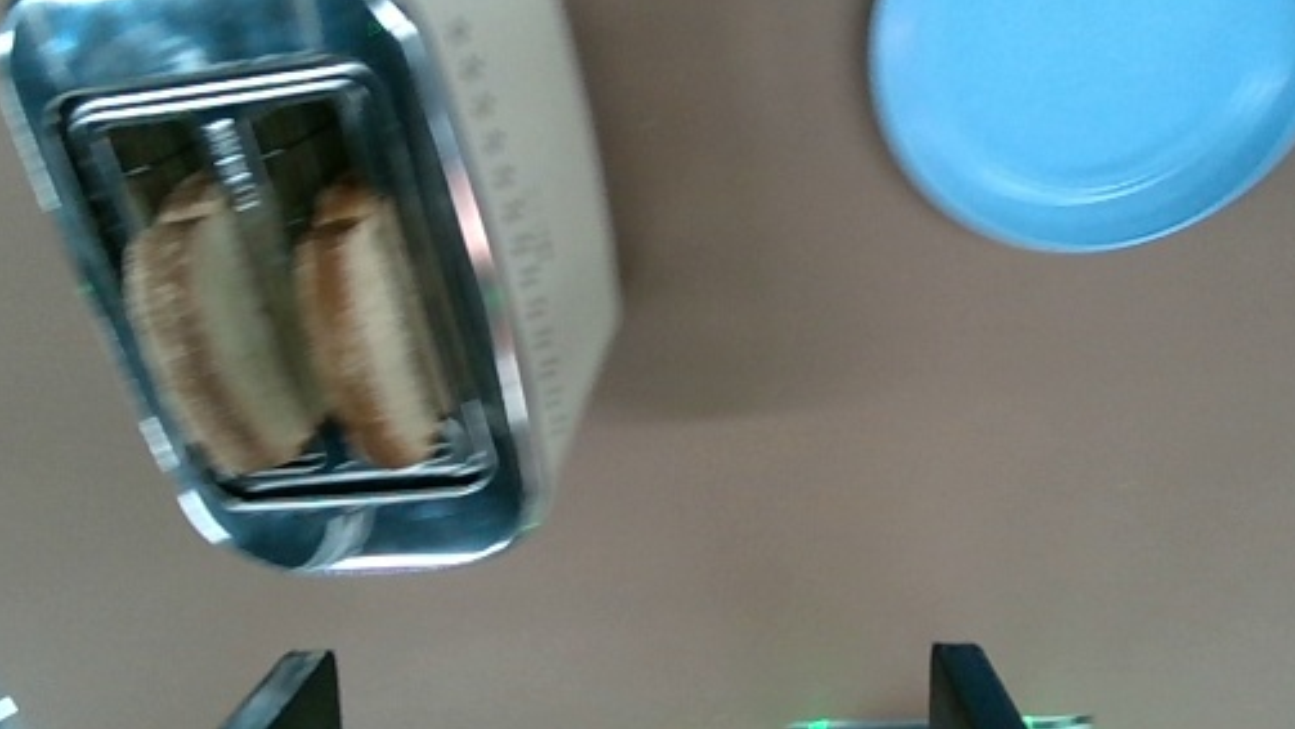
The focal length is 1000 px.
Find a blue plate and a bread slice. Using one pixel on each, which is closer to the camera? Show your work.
Blue plate: pixel (1116, 9), depth ≈ 44.4 cm
Bread slice: pixel (372, 343), depth ≈ 32.1 cm
Depths: 32.1 < 44.4
Answer: bread slice
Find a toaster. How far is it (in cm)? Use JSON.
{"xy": [269, 52], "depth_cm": 31.0}
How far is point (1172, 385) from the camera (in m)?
0.530
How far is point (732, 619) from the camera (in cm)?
63.0
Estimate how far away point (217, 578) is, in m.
0.658
